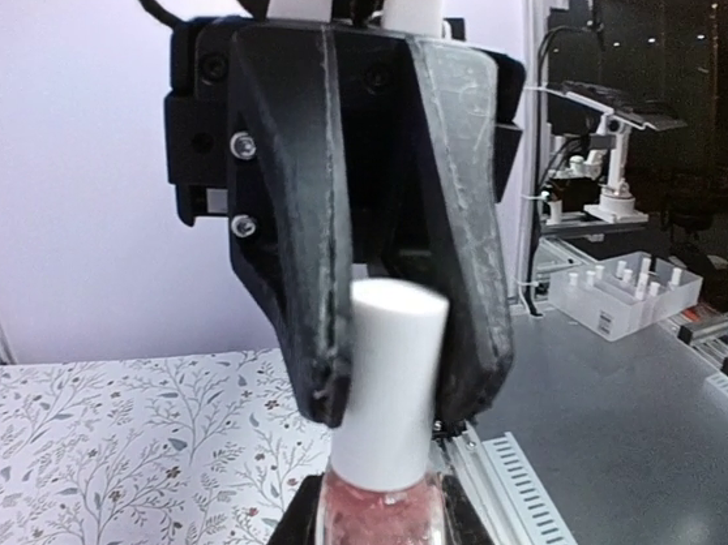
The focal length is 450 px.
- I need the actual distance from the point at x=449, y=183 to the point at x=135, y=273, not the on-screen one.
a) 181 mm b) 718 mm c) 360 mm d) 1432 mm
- b
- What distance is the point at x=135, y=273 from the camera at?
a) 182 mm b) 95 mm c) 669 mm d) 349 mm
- c
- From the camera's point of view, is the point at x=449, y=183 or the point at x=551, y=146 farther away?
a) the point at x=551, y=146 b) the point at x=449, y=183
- a
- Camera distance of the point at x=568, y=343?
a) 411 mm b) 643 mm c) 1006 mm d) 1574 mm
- b
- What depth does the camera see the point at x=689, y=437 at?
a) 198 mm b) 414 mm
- b
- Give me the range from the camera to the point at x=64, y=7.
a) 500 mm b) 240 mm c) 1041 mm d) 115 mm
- a
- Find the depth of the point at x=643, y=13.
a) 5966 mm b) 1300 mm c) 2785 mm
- c
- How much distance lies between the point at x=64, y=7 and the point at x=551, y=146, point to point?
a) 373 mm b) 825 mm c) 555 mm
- b
